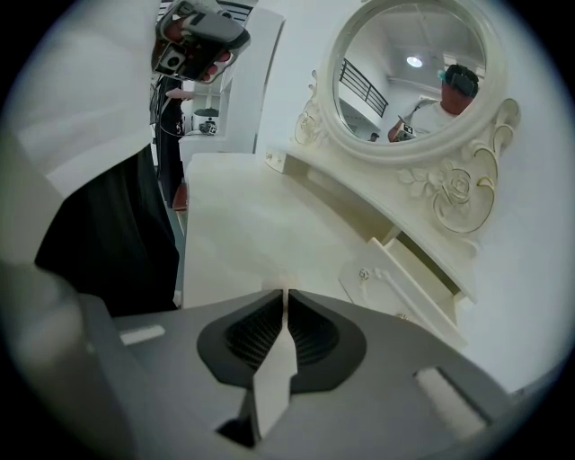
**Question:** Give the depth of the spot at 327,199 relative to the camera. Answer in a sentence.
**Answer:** I'd say 391 mm.

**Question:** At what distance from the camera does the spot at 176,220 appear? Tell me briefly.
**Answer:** 1099 mm, roughly.

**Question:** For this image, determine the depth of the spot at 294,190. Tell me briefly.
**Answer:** Maybe 385 mm.

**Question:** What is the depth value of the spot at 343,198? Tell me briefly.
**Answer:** Approximately 398 mm.

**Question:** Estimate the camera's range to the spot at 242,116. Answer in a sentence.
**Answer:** The spot at 242,116 sits about 843 mm away.

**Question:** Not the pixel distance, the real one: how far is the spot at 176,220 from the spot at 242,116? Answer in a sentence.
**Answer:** They're about 1102 mm apart.

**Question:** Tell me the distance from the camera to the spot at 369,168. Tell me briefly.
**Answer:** 310 mm.

